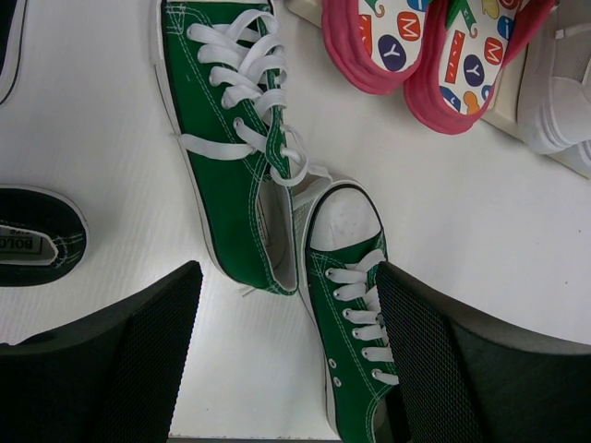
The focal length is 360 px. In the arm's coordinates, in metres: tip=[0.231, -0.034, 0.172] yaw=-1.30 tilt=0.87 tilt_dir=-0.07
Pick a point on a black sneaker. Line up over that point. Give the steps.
Black sneaker: at (43, 231)
Going straight down, the gripper lands at: (226, 238)
Offset right in the image ≈ -0.106 m
Offset up in the image ≈ 0.012 m
Image right, in the arm's axes = (cos(yaw), sin(yaw)) = (cos(-1.30), sin(-1.30)) = (0.267, -0.964)
Image up, in the arm's axes = (-sin(yaw), cos(yaw)) = (0.964, 0.267)
Move = offset right × image right + offset up × image up = -0.106 × (0.267, -0.964) + 0.012 × (0.964, 0.267) = (-0.017, 0.105) m
Target = tip + move = (0.231, -0.034) + (-0.017, 0.105) = (0.214, 0.071) m
Length of the move = √((-0.017)² + 0.105²) = 0.106 m
Already lined up (within 0.02 m)? 0.106 ≥ 0.02, so no
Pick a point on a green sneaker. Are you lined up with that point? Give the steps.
Green sneaker: at (216, 51)
Going straight down, the gripper lands at: (226, 238)
Offset right in the image ≈ -0.011 m
Offset up in the image ≈ 0.122 m
Image right, in the arm's axes = (cos(yaw), sin(yaw)) = (cos(-1.30), sin(-1.30)) = (0.267, -0.964)
Image up, in the arm's axes = (-sin(yaw), cos(yaw)) = (0.964, 0.267)
Move = offset right × image right + offset up × image up = -0.011 × (0.267, -0.964) + 0.122 × (0.964, 0.267) = (0.115, 0.043) m
Target = tip + move = (0.231, -0.034) + (0.115, 0.043) = (0.346, 0.009) m
Length of the move = √(0.115² + 0.043²) = 0.123 m
Lined up (within 0.02 m)? 0.123 ≥ 0.02, so no
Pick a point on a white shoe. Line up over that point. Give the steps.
White shoe: at (555, 96)
Going straight down, the gripper lands at: (226, 238)
Offset right in the image ≈ 0.309 m
Offset up in the image ≈ 0.127 m
Image right, in the arm's axes = (cos(yaw), sin(yaw)) = (cos(-1.30), sin(-1.30)) = (0.267, -0.964)
Image up, in the arm's axes = (-sin(yaw), cos(yaw)) = (0.964, 0.267)
Move = offset right × image right + offset up × image up = 0.309 × (0.267, -0.964) + 0.127 × (0.964, 0.267) = (0.205, -0.264) m
Target = tip + move = (0.231, -0.034) + (0.205, -0.264) = (0.436, -0.298) m
Length of the move = √(0.205² + (-0.264)²) = 0.334 m
Already lined up (within 0.02 m)? 0.334 ≥ 0.02, so no
